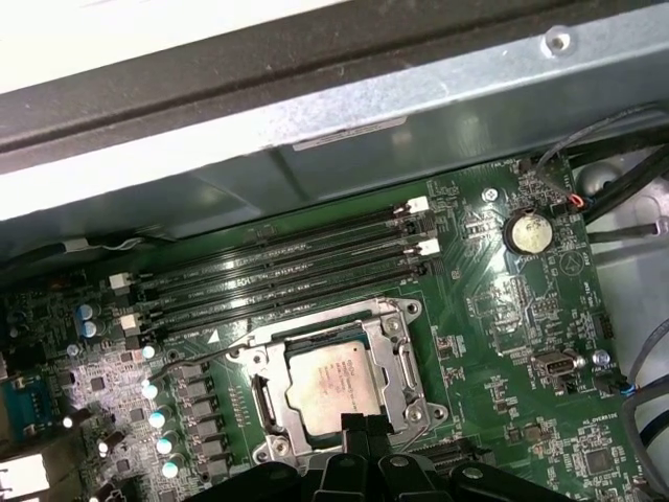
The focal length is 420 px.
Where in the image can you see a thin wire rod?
(192,361)

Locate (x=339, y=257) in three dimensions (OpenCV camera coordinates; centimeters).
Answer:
(0.3, 0.0, 20.9)

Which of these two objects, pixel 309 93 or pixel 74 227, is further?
pixel 74 227

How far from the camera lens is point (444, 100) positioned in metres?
0.06

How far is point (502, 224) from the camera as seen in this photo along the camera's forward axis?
0.21 meters

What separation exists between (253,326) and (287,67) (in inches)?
6.58

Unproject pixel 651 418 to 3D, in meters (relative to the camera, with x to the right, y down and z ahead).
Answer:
(0.169, 0.086, 0.217)

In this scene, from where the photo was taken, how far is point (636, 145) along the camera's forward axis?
22.2 centimetres

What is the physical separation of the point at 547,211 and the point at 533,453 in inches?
4.88

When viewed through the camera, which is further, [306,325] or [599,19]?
[306,325]

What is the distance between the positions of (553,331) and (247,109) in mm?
202

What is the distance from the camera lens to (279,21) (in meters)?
0.06

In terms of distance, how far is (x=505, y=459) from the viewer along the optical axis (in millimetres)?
211

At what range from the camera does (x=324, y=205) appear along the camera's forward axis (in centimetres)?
20.7

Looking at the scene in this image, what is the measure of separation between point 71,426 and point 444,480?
0.19m

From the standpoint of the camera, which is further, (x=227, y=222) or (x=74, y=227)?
(x=227, y=222)

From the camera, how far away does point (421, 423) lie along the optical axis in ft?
0.68

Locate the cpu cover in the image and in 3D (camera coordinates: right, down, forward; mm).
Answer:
(395,354), at (31, 48, 207)

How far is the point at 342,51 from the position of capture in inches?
2.41
